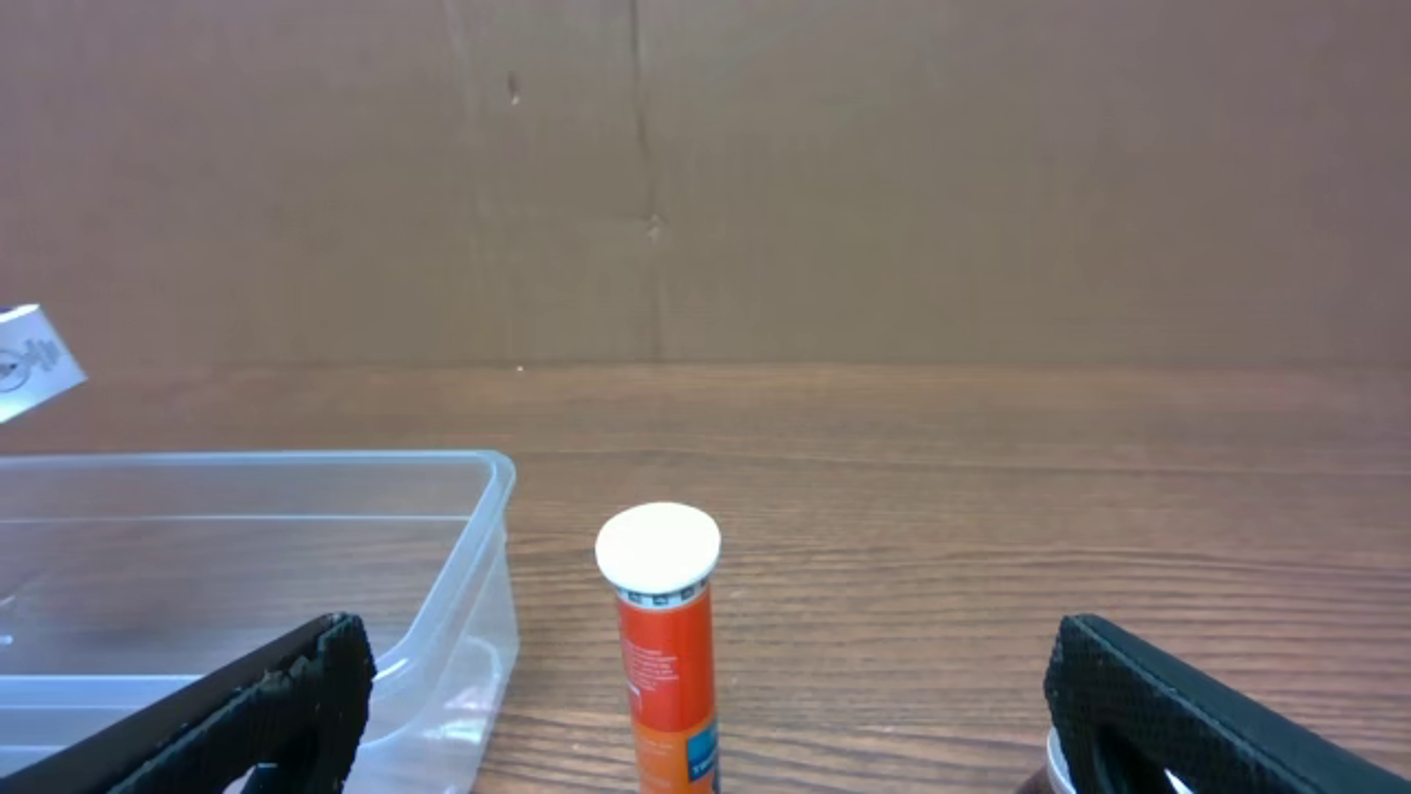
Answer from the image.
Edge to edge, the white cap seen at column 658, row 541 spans 34 millimeters.
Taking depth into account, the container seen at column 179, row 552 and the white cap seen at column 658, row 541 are 310 millimeters apart.
